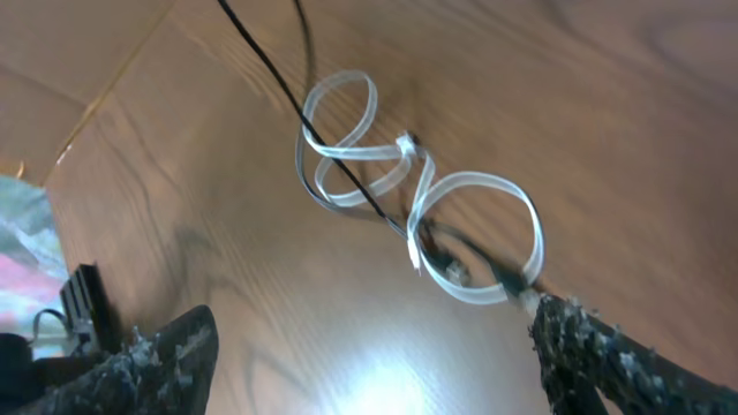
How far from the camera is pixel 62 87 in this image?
762 mm

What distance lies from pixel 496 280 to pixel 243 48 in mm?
515

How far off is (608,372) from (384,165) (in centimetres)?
33.0

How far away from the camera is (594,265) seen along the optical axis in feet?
0.891

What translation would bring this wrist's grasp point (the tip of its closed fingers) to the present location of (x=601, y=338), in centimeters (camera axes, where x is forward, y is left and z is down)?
(-2.2, -4.6, -0.9)

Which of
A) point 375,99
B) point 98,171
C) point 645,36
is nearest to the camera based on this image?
point 645,36

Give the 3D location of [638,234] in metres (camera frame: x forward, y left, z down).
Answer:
(0.264, -0.194, 0.020)

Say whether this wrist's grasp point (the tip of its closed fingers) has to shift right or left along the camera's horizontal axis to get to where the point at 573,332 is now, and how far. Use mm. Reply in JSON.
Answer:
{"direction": "right", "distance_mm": 44}

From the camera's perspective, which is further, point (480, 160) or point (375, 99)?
point (375, 99)

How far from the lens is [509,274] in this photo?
29.8 cm

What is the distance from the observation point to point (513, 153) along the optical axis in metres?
0.327

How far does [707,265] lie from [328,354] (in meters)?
0.300

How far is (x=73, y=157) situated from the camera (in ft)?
2.582

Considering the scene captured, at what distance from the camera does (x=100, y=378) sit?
0.062 m

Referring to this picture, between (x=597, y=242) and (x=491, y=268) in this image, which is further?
(x=491, y=268)

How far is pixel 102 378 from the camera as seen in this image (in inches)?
2.46

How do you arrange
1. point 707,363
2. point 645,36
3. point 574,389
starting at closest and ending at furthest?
point 574,389
point 707,363
point 645,36

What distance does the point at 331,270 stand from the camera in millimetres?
382

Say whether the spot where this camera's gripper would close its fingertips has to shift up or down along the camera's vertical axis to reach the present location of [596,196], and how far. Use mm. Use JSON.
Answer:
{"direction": "up", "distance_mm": 42}

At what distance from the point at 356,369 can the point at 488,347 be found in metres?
0.119

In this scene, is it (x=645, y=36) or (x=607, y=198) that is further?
(x=645, y=36)

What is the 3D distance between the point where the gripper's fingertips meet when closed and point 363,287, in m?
0.267

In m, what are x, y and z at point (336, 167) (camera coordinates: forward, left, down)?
(0.419, 0.033, -0.043)

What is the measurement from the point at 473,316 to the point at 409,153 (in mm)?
166

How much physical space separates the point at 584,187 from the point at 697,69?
0.117m

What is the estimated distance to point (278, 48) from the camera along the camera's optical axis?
543mm

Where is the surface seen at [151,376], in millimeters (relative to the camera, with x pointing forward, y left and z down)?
(71, 41, 32)
